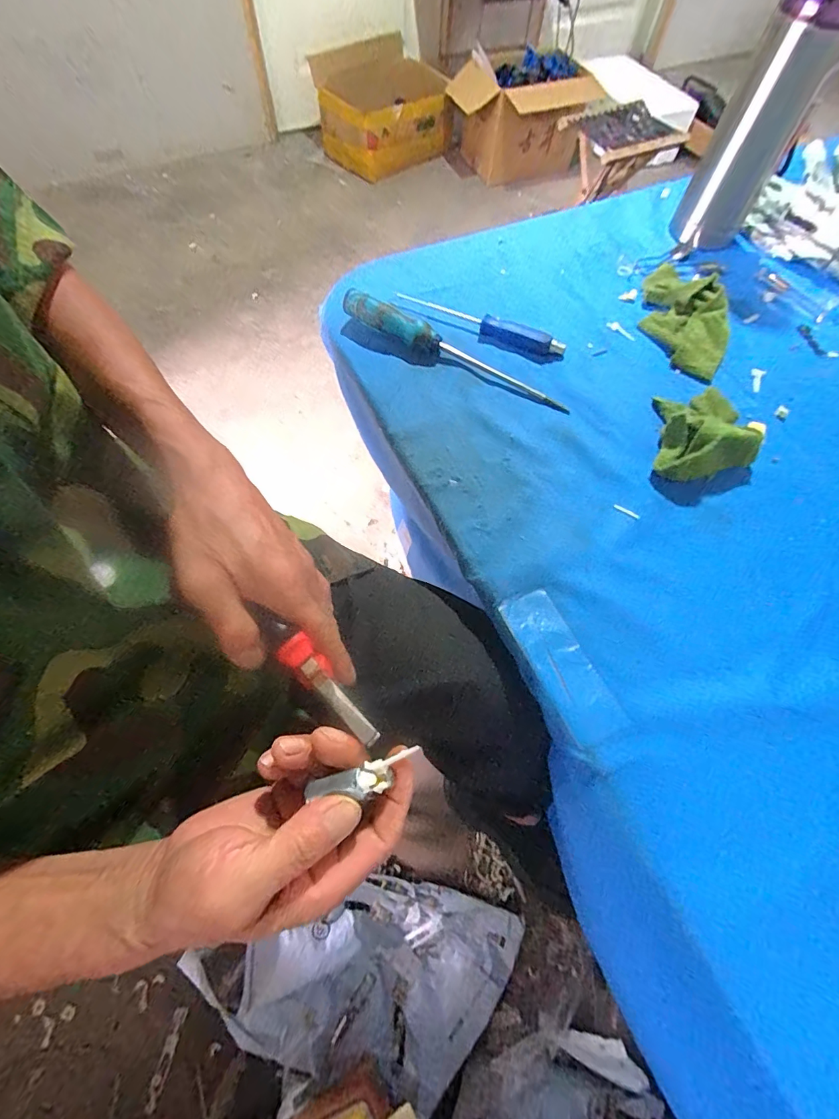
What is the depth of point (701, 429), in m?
0.382
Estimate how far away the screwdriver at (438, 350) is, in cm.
44.3
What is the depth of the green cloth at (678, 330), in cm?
47.9
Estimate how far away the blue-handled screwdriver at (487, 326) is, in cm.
47.1
